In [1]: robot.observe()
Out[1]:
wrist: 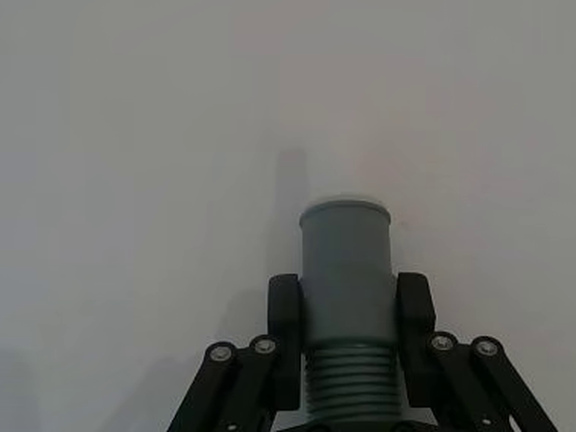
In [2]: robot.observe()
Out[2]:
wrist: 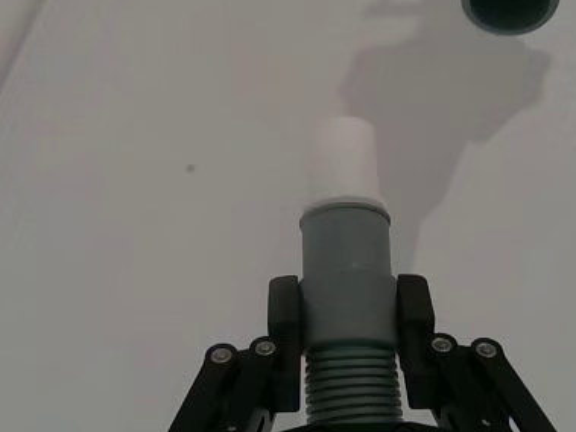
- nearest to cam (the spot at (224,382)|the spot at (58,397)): the spot at (224,382)
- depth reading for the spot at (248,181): 32 centimetres
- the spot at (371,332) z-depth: 15 centimetres
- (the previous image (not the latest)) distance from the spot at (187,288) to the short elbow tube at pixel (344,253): 5 centimetres
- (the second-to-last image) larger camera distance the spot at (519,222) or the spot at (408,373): the spot at (519,222)
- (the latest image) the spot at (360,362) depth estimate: 15 centimetres
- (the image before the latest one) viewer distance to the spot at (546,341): 16 centimetres
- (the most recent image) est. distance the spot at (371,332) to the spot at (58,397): 20 centimetres
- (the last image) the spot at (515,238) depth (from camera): 26 centimetres
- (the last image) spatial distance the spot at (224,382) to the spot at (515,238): 17 centimetres
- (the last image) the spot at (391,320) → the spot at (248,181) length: 18 centimetres
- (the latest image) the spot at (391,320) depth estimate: 15 centimetres
